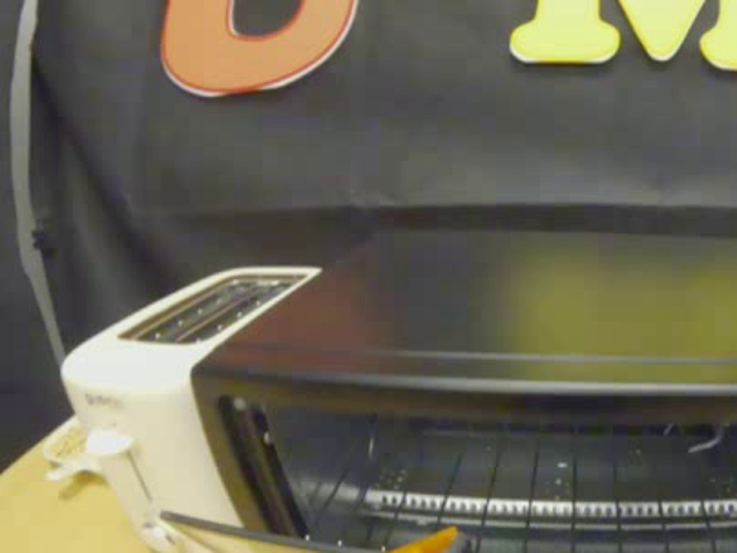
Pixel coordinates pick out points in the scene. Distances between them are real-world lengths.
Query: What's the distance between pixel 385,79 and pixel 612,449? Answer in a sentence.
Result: It's about 18.8 inches.
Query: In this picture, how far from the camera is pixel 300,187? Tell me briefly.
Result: Around 25.9 inches.
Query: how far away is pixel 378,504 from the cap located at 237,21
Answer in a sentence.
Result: I don't see the cap anywhere in the frame.
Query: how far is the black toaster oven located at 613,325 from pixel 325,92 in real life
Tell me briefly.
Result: Straight line: 20.1 inches.
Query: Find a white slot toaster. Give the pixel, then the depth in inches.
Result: 166,398, 11.3 inches
